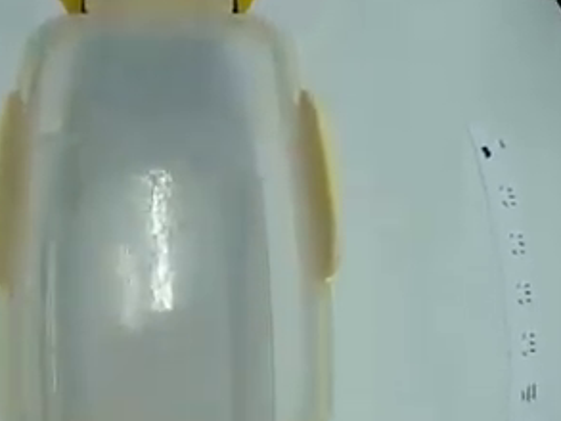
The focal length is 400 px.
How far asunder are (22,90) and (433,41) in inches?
14.55

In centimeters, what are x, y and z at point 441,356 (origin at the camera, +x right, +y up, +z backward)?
(11.8, -9.4, -25.3)

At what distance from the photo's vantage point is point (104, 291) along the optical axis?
0.181 metres

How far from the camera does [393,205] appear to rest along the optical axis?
0.899ft

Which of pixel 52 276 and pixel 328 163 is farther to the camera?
pixel 328 163

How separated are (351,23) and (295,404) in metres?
0.303

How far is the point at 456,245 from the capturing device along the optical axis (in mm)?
286

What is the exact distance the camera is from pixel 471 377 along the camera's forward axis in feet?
0.851

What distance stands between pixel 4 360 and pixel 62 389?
0.039 m

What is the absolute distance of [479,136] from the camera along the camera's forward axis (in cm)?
34.0

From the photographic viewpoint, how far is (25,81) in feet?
0.713

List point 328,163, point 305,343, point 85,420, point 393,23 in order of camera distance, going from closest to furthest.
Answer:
point 85,420 < point 305,343 < point 328,163 < point 393,23

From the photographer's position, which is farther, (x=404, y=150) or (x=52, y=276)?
(x=404, y=150)

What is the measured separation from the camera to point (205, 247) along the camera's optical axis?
204 millimetres

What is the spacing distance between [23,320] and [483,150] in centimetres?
37.6

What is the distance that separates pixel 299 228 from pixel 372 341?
83mm

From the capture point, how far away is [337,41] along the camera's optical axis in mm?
313

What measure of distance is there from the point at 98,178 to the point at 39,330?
0.290 ft

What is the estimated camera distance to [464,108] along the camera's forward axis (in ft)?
1.132

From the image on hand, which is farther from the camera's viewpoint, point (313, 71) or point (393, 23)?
point (393, 23)

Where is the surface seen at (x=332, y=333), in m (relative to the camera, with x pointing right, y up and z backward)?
(0.033, -0.071, -0.230)

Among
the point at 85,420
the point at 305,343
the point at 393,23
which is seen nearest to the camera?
the point at 85,420

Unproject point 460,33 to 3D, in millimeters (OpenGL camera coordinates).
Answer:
(217, 203, -397)
